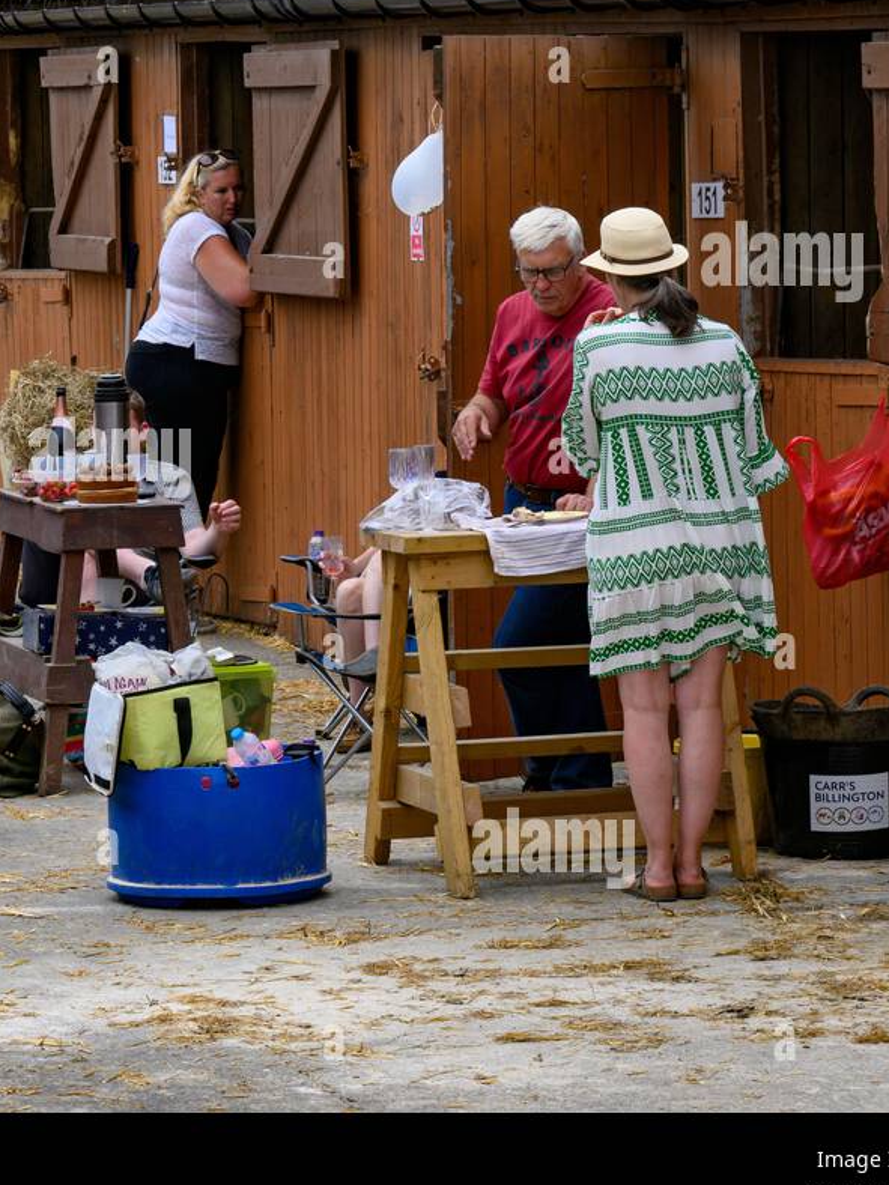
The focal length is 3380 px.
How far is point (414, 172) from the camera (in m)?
11.953
